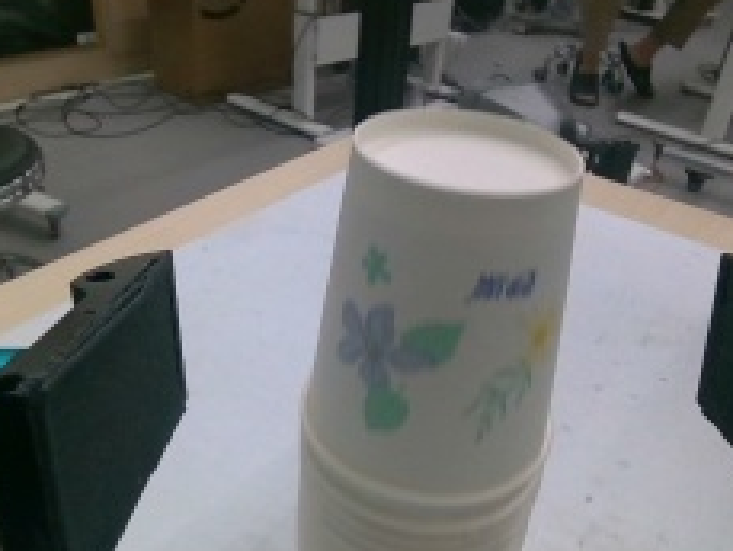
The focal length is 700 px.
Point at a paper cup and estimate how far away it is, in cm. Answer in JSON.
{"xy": [449, 273], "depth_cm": 14.6}
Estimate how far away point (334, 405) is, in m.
0.178
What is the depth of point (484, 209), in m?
0.139
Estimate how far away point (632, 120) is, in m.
2.709
